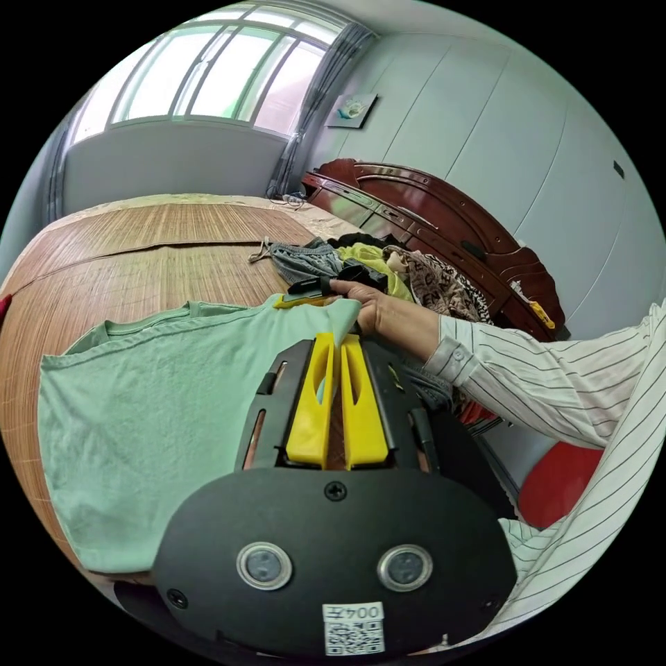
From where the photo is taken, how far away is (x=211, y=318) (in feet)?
1.24

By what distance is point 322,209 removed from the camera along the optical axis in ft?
5.10

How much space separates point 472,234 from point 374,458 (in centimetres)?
142.2

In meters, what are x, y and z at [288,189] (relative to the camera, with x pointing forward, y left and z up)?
(1.939, 0.585, 1.854)

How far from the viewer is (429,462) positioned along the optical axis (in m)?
0.06

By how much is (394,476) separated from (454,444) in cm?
44.6

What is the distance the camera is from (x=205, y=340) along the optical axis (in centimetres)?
33.7

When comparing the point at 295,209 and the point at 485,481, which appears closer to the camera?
the point at 485,481

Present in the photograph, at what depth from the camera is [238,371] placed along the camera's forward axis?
13.00 inches

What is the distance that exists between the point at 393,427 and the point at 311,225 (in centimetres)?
146.4

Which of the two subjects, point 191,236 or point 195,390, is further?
point 191,236

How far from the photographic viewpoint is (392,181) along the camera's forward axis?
4.076 ft

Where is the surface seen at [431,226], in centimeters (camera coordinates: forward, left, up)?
(104.9, -61.6, 73.4)

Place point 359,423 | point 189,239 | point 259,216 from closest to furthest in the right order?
point 359,423 < point 189,239 < point 259,216

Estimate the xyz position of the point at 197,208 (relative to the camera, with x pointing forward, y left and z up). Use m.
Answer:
(0.819, 0.813, 0.775)

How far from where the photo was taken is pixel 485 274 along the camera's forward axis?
90.0 centimetres

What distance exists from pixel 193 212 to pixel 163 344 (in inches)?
38.07

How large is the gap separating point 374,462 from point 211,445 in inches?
10.79

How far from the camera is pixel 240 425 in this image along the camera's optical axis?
0.27 m

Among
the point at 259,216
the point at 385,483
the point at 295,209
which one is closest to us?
the point at 385,483

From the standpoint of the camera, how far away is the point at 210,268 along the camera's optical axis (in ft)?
1.67

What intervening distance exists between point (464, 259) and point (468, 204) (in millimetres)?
431
